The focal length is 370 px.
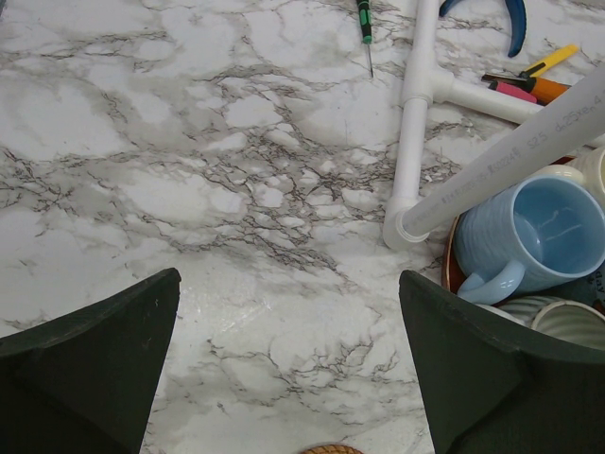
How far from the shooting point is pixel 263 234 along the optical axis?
35.7 cm

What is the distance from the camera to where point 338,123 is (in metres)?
0.41

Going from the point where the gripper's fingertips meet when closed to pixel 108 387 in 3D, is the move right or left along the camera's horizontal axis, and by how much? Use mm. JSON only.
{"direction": "left", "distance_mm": 45}

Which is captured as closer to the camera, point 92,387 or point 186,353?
point 92,387

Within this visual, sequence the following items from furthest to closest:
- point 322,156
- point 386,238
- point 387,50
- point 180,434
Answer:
1. point 387,50
2. point 322,156
3. point 386,238
4. point 180,434

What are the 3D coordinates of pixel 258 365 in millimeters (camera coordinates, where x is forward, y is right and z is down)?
(322, -41, 117)

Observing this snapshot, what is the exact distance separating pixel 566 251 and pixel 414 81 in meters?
0.23

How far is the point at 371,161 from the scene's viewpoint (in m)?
0.40

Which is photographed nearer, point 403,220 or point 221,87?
point 403,220

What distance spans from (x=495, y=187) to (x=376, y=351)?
19.0 centimetres

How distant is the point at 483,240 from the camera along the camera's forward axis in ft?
1.08

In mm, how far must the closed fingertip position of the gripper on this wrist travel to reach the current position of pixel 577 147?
148

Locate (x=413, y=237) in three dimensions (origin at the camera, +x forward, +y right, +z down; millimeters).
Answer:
(325, 95, 6)

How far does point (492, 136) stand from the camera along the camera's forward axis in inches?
17.02

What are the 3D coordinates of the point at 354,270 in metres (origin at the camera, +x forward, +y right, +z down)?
(0.360, 0.047, 0.037)

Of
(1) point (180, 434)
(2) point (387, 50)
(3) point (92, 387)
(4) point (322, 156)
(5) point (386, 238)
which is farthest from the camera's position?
(2) point (387, 50)

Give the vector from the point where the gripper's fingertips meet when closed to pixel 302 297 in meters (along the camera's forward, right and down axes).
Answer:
(0.196, 0.003, 0.042)

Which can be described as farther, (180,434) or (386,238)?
(386,238)

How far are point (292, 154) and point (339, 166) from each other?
5.1cm

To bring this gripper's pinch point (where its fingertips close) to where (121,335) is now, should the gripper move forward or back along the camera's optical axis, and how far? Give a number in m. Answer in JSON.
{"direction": "back", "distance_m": 0.047}

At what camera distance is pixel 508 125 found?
44.1 cm

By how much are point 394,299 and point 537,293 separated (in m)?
0.13

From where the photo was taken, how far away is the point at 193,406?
1.002 feet

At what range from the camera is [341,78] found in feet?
1.39

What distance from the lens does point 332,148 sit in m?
0.40

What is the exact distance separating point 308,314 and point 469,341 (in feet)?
0.86

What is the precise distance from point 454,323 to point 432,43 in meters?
0.42
